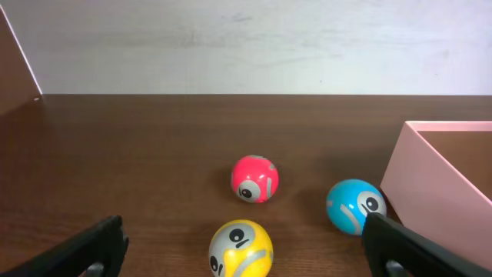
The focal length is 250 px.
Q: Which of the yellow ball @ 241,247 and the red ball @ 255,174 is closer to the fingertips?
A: The hand is nearer to either the red ball @ 255,174 or the yellow ball @ 241,247, and that one is the yellow ball.
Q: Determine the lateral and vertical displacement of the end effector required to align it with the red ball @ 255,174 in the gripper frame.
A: The sideways and vertical offset from the gripper's axis to the red ball @ 255,174 is 0.4 inches to the right and 3.6 inches down.
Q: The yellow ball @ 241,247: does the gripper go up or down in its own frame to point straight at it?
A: In the tool frame, the vertical direction toward the yellow ball @ 241,247 is down.
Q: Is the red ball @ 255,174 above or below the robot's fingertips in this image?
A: In the image, the red ball @ 255,174 is above the robot's fingertips.
